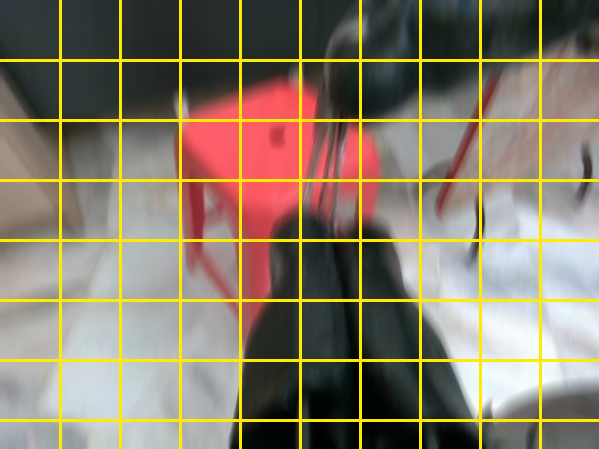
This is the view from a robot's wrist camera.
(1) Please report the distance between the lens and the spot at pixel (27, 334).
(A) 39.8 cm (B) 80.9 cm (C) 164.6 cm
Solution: B
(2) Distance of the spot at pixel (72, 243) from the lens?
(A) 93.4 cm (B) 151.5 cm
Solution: A
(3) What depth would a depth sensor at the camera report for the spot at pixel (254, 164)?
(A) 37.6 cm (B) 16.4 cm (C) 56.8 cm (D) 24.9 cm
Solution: C
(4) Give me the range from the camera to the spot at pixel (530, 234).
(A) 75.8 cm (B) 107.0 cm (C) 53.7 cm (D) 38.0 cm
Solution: B
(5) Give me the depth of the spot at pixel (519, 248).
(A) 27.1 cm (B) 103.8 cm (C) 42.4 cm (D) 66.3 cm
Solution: B
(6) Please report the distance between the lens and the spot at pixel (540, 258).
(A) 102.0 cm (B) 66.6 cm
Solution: A
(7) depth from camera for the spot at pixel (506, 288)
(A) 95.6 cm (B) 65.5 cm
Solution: A
